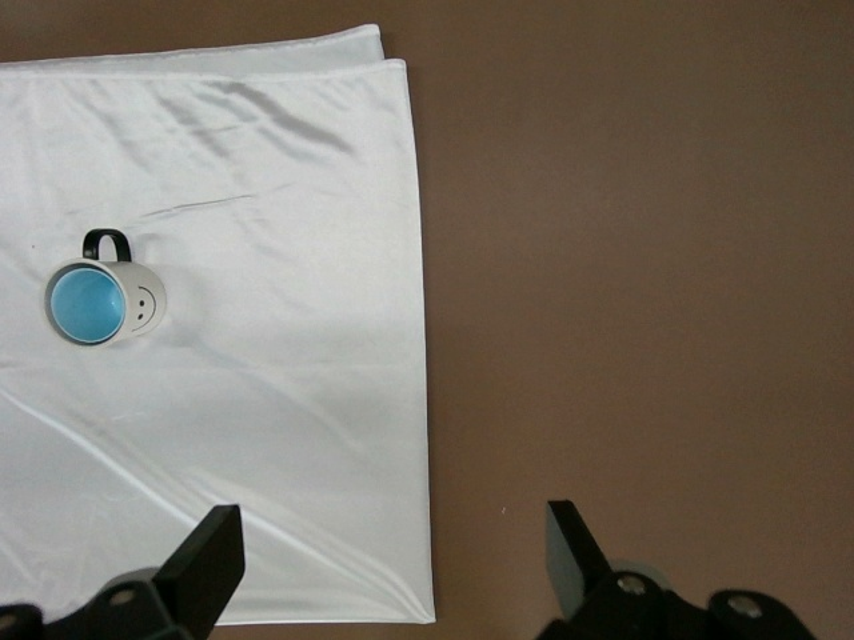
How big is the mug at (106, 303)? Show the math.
Physical size ≈ 9.7 cm
Opposite edges: (71, 260), (133, 337)
Size in the image = √((133 − 71)² + (337 − 260)²) = 99 px
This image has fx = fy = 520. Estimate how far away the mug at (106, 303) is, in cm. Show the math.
Depth = focal length × physical size ÷ size in the image = 520 × 9.7 ÷ 99 = 50.9 cm
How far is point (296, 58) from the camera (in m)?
0.570
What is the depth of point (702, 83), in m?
0.563
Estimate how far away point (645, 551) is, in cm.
63.6
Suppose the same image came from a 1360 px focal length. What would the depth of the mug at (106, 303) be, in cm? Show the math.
Depth = focal length × physical size ÷ size in the image = 1360 × 9.7 ÷ 99 = 133.3 cm
